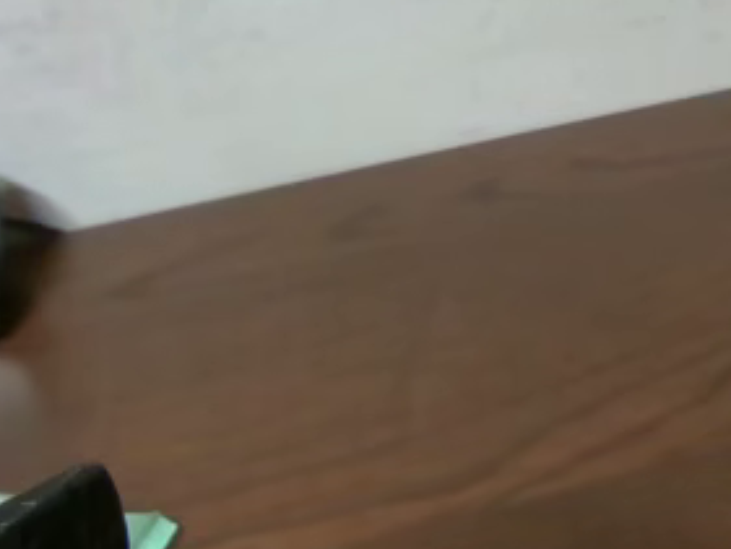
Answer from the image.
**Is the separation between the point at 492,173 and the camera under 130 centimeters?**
Yes.

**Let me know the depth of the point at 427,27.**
56.8 centimeters.

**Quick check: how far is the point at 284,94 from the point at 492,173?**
15.1 centimeters.

